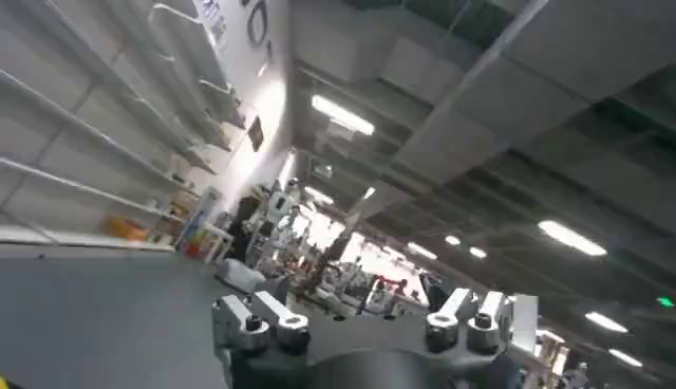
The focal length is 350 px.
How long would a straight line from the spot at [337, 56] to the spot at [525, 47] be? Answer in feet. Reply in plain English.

~10.3 ft

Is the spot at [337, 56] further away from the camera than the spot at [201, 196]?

Yes

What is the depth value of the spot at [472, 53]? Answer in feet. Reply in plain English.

13.7 ft.

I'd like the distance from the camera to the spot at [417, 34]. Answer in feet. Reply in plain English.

The spot at [417, 34] sits about 14.3 ft away.

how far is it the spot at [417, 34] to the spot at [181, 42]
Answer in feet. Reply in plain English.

Roughly 9.5 ft in a straight line.

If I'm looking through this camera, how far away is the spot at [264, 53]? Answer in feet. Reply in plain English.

Estimated at 15.2 ft.

